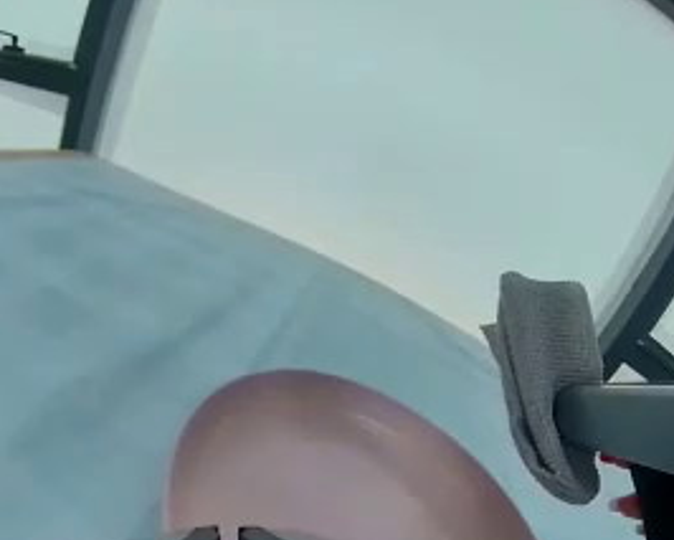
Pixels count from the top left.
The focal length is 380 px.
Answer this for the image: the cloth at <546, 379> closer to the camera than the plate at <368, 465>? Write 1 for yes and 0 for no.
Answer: 1
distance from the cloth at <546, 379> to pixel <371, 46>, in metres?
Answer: roughly 0.996 metres
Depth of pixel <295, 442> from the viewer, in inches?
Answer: The camera is 9.5 inches from pixel <295, 442>.
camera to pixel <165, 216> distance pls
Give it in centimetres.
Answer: Estimated at 56.5 centimetres.
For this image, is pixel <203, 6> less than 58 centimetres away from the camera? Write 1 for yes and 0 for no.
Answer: 0
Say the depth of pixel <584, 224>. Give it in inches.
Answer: About 39.0 inches from the camera.
